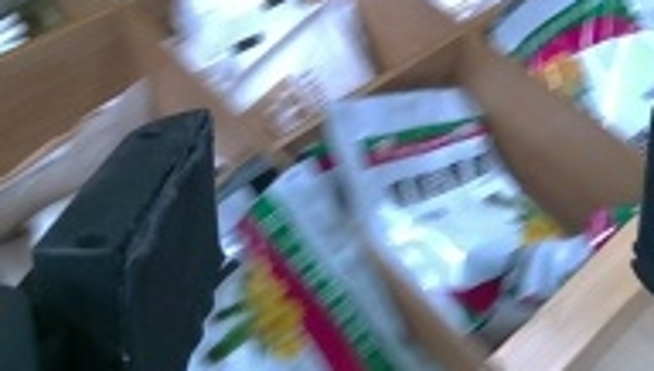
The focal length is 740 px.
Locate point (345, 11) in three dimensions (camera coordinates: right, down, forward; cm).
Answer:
(0.6, -5.6, 23.5)

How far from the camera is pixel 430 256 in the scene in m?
0.172

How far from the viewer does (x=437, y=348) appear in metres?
0.158

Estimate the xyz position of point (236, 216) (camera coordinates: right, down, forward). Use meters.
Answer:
(-0.020, 0.006, 0.171)

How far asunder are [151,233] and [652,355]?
0.203 meters

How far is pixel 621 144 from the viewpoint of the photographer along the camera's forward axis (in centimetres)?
18.3

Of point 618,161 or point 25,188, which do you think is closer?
point 618,161

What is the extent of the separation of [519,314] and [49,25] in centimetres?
18.0

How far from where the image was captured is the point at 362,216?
16.9cm

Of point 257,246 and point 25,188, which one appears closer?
point 257,246

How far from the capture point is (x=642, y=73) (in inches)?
8.63

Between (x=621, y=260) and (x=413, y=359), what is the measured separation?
0.169 ft

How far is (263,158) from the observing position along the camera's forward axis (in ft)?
0.565

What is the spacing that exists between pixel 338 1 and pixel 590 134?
91mm

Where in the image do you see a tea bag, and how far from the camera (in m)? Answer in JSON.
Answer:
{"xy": [420, 185], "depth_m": 0.191}

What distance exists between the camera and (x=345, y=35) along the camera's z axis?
0.766 feet

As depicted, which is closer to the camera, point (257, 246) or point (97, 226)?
point (97, 226)

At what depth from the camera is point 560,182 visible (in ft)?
0.670
